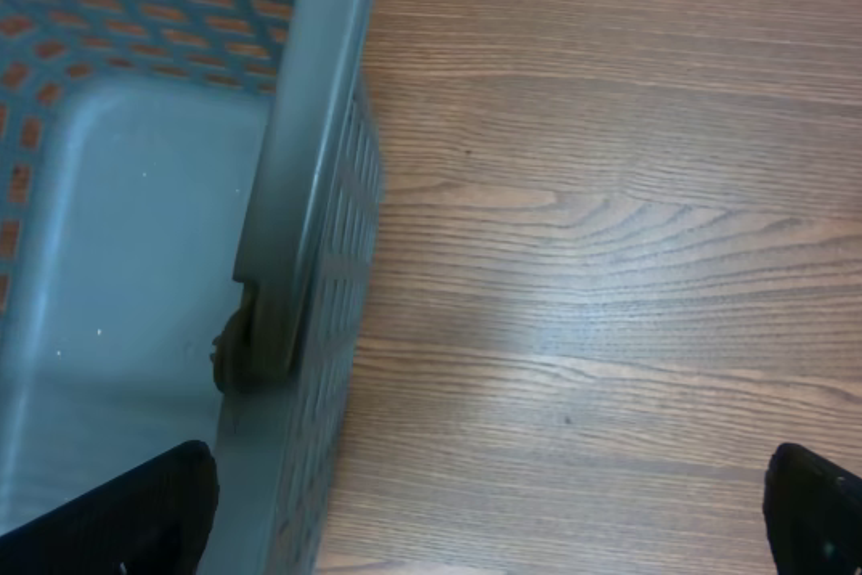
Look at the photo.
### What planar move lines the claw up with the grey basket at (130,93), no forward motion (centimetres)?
26.5 cm to the left and 3.2 cm up.

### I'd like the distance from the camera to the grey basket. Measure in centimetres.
Approximately 38.5 cm.

